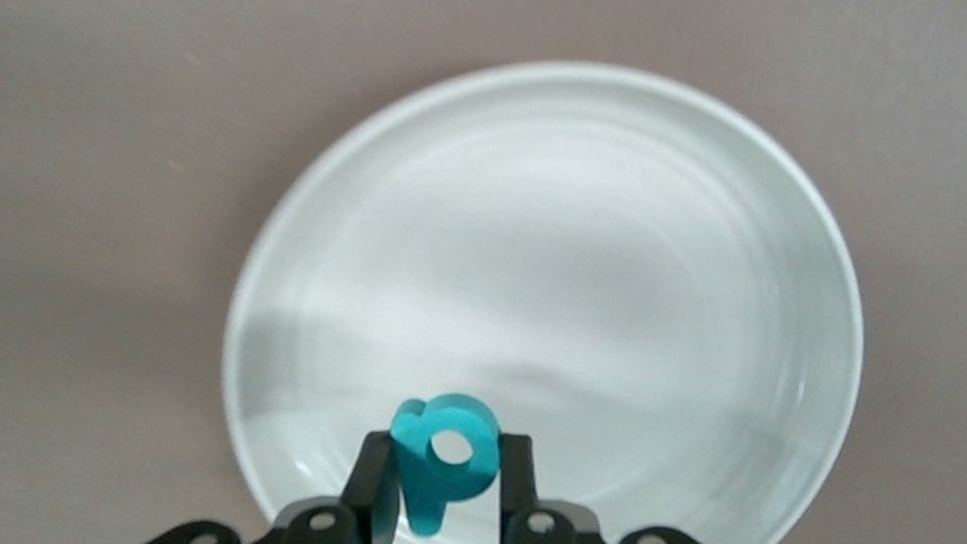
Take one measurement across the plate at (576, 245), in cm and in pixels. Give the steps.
Real size ≈ 18.9 cm
Edges: (243, 269), (860, 338)
Size in the image = √((860 − 243)² + (338 − 269)²) = 621 px
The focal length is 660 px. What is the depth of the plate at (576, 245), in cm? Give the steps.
Depth = focal length × real size ÷ size in the image = 660 × 18.9 ÷ 621 = 20.1 cm
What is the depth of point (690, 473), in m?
0.236
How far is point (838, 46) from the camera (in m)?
0.210
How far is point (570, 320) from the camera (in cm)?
22.1
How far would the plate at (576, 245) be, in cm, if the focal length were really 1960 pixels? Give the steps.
Depth = focal length × real size ÷ size in the image = 1960 × 18.9 ÷ 621 = 59.7 cm
